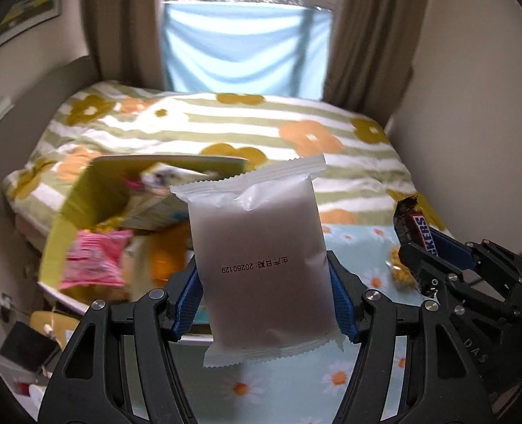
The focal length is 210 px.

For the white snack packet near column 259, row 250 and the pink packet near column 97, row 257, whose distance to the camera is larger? Looks like the pink packet.
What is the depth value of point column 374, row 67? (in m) Looks like 0.911 m.
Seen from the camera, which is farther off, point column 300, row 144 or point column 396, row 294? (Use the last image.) Looks like point column 300, row 144.
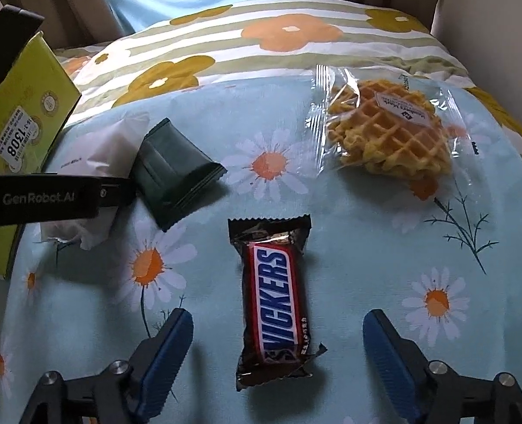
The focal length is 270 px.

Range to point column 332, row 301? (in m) 0.115 m, roughly.
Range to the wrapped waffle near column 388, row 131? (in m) 0.130 m from the camera.
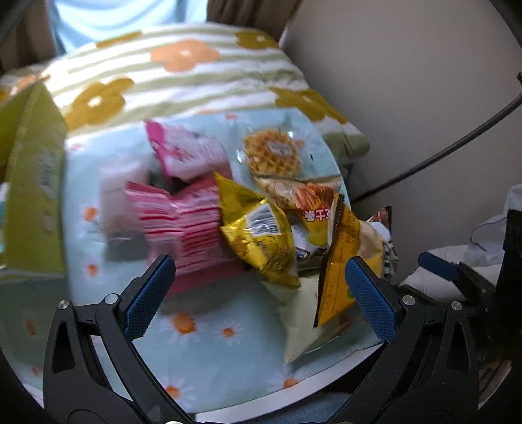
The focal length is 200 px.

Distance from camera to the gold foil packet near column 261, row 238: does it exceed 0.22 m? No
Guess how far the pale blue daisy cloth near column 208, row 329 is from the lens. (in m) The camera is 0.180 m from the pale blue daisy cloth near column 208, row 329.
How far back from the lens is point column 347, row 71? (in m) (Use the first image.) Estimated at 0.972 m.
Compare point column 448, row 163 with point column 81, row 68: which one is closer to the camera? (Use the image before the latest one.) It looks like point column 448, row 163 is nearer.
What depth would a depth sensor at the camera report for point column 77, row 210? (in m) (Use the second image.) About 0.115 m.
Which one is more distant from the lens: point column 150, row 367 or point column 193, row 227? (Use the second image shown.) Point column 193, row 227 is further away.
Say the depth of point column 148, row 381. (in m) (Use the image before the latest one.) I'd estimate 0.063 m.
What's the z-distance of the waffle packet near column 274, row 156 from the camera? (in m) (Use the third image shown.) Depth: 0.271 m.
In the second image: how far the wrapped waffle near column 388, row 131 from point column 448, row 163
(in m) Somewhere around 0.044 m.
